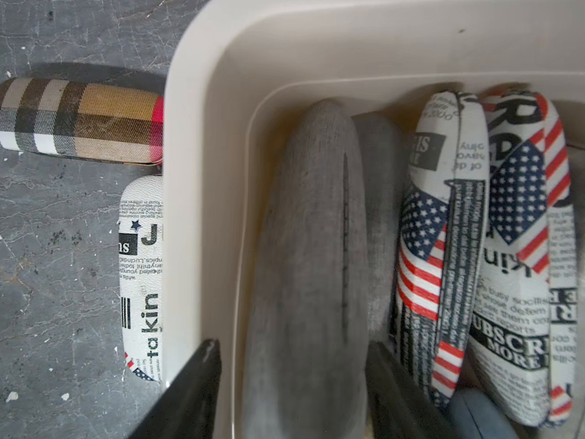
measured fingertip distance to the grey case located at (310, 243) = 3.8 cm
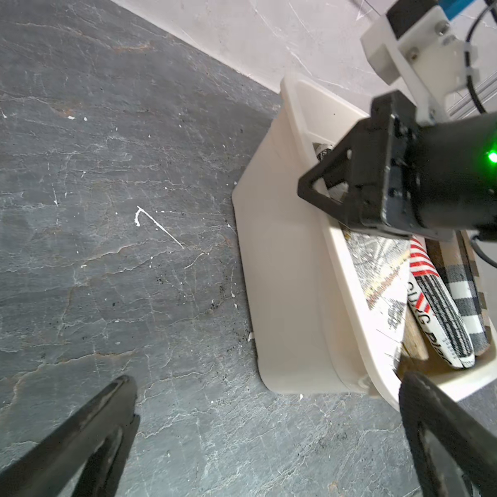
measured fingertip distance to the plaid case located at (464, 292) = 28.4 cm
